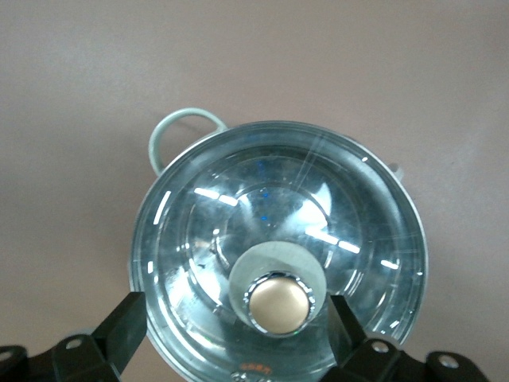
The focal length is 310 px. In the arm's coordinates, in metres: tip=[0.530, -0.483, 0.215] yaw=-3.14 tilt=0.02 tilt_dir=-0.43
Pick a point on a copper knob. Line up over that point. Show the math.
Copper knob: pixel (278, 304)
Where the gripper would land: (243, 281)
Gap right in the image ≈ 0.023 m
Gap up in the image ≈ -0.008 m
Image right, in the arm's axes = (cos(yaw), sin(yaw)) = (cos(-3.14), sin(-3.14)) = (-1.000, -0.002)
Image up, in the arm's axes = (-sin(yaw), cos(yaw)) = (0.002, -1.000)
Move = gap right × image right + gap up × image up = 0.023 × (-1.000, -0.002) + (-0.008) × (0.002, -1.000) = (-0.023, 0.008) m
New position = tip + move = (0.530, -0.483) + (-0.023, 0.008) = (0.507, -0.475) m
Length of the move = √((-0.023)² + 0.008²) = 0.024 m
Lined up before moving (within 0.02 m)? 0.024 ≥ 0.02, so no
